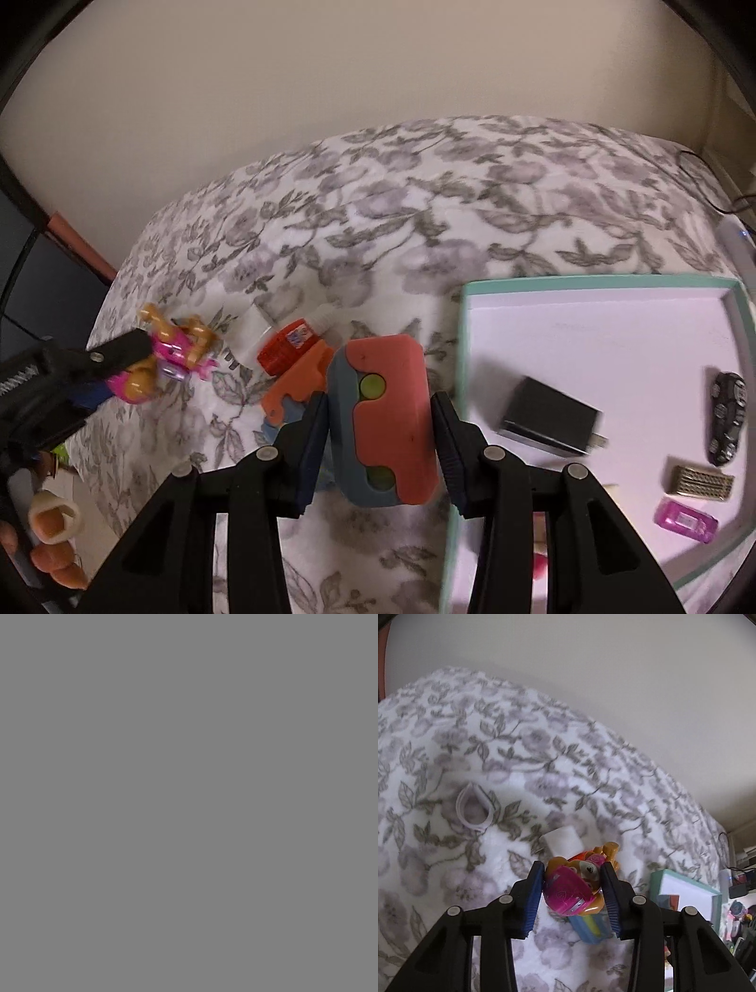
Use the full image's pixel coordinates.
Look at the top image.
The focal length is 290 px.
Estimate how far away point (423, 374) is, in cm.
11.3
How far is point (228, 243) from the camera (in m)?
0.34
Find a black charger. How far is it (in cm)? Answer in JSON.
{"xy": [549, 418], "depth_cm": 11.8}
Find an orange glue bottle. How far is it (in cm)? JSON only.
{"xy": [291, 342], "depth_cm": 21.4}
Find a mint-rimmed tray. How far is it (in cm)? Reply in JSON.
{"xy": [460, 359], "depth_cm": 15.9}
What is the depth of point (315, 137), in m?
0.41
